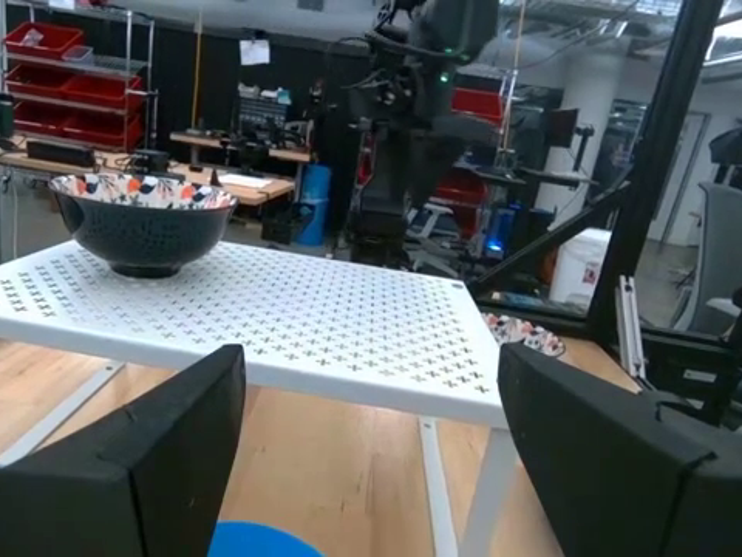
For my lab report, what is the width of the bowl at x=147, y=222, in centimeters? about 9.7 centimeters
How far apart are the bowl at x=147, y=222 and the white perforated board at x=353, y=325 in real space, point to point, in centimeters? about 13.5 centimeters
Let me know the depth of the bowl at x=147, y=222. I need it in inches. about 11.4 inches
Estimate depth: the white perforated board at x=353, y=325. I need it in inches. about 11.8 inches
